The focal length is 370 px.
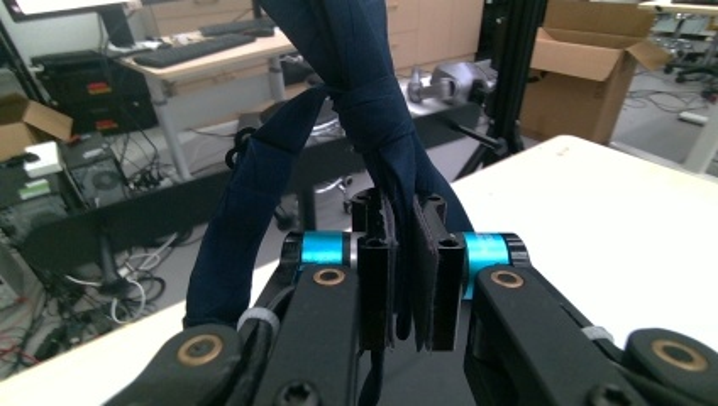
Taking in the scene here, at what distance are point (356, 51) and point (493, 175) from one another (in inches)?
20.69

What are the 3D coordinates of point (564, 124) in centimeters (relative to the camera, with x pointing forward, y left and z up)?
(188.4, -105.9, 40.7)

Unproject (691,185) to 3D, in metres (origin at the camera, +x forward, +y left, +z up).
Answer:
(0.523, -0.477, 0.026)

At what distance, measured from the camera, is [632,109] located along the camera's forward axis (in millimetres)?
2399

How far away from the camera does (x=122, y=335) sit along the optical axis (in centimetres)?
34.9

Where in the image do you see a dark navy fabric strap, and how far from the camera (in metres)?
(373, 110), 0.086 metres

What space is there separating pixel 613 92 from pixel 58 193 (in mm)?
2272

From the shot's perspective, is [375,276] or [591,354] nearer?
[591,354]

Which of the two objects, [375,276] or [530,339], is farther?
[375,276]

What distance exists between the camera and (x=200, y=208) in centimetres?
17.0

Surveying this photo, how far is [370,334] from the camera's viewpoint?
0.09 m

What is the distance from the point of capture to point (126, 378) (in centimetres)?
30.4

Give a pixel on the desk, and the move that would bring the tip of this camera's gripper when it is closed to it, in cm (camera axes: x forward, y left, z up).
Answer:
(595, 222), offset (32.4, -27.3, -1.6)

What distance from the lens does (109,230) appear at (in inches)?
6.01

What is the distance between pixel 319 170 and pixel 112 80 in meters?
2.59

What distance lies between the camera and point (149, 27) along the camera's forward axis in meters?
2.02

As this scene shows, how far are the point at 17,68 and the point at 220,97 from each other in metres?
1.30

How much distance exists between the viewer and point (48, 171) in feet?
3.89

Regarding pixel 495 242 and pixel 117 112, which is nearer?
pixel 495 242
